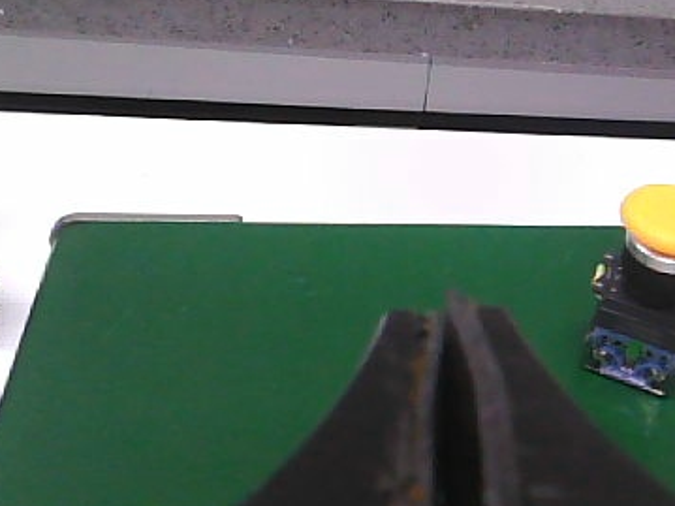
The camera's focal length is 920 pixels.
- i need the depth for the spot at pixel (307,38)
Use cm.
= 56.6
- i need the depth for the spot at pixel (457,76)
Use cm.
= 58.8
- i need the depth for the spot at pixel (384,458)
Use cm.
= 8.1
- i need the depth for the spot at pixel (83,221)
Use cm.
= 41.5
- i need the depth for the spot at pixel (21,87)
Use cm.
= 60.1
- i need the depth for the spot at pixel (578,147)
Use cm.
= 59.9
